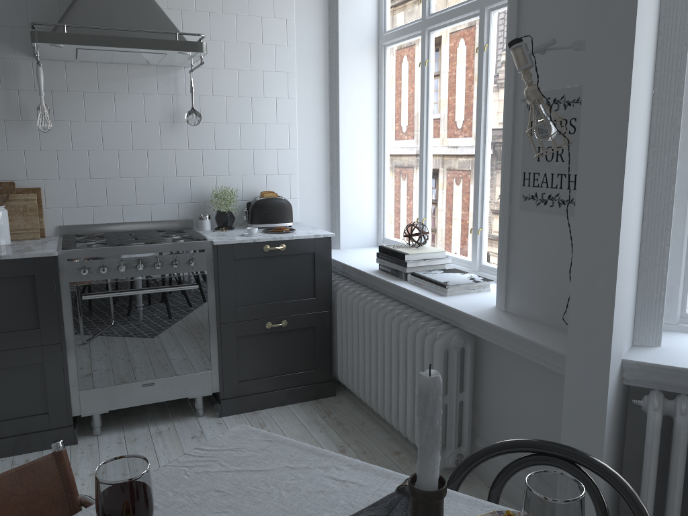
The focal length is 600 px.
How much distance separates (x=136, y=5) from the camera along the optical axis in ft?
10.3

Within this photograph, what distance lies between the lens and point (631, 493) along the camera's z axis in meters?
1.15

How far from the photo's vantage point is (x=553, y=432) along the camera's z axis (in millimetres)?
2363

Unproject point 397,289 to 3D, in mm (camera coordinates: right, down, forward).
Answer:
(282, 169, 3151)

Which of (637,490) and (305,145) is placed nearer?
(637,490)

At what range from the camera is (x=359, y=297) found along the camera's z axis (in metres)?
3.41

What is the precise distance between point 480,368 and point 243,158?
81.7 inches

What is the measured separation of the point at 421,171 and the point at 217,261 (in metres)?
1.36

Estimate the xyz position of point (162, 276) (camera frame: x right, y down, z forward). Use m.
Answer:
(-0.98, 0.10, 3.22)

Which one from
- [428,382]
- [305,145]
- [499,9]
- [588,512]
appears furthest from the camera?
[305,145]

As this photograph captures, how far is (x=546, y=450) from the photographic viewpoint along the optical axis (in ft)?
4.12

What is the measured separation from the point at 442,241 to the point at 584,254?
1.81 m

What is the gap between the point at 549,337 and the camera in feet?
7.21

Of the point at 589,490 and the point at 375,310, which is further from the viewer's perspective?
the point at 375,310

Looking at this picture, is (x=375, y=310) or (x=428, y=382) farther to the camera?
(x=375, y=310)

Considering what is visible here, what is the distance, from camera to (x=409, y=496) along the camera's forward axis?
3.65 feet

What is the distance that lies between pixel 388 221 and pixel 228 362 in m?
1.53

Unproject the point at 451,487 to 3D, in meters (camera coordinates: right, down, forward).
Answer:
(0.23, 0.50, 1.29)

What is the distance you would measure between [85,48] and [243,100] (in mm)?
1069

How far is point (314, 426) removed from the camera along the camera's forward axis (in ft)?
11.0

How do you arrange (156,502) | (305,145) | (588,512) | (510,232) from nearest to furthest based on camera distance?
(156,502) < (588,512) < (510,232) < (305,145)

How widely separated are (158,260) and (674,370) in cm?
245

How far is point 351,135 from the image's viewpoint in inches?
161
